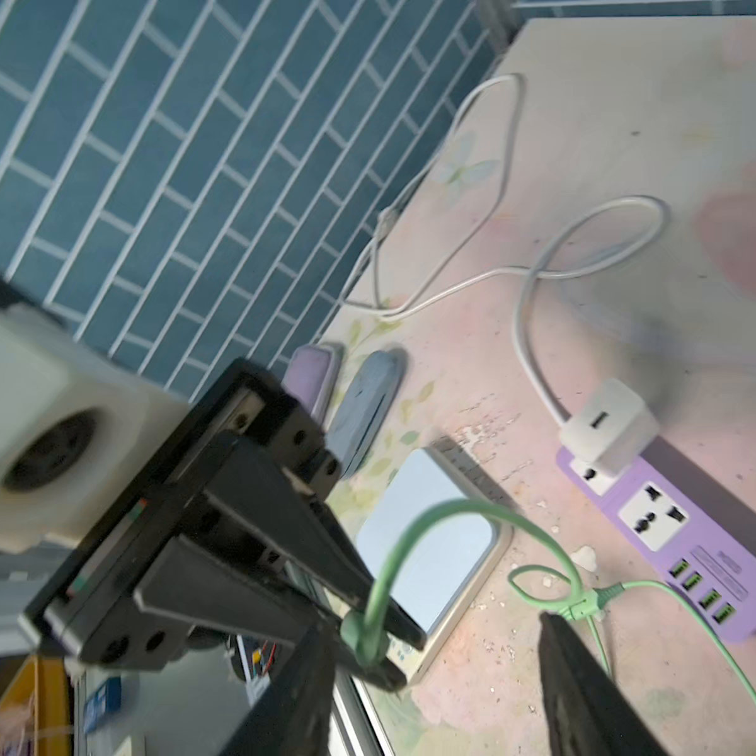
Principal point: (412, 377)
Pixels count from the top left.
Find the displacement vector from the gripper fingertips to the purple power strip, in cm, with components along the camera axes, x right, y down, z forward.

(17.1, 4.3, 18.9)

